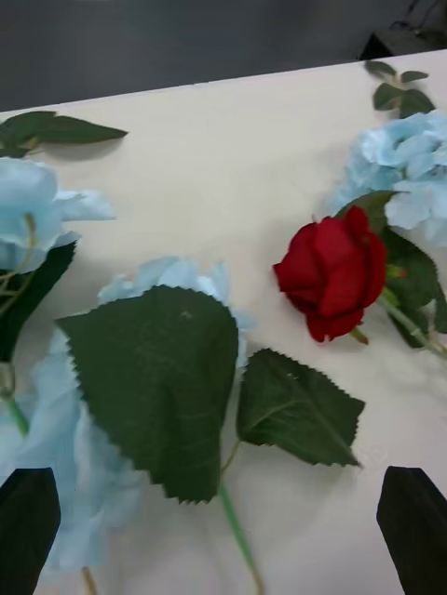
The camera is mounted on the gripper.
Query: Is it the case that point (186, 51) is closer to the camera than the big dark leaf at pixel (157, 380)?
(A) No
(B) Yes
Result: A
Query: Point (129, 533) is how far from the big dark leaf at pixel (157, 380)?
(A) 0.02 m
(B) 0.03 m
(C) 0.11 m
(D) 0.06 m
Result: C
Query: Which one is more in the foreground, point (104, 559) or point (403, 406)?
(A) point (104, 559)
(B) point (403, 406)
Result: A
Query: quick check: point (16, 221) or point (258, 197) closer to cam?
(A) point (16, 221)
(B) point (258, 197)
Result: A
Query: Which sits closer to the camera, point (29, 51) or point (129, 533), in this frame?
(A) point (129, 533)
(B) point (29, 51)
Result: A
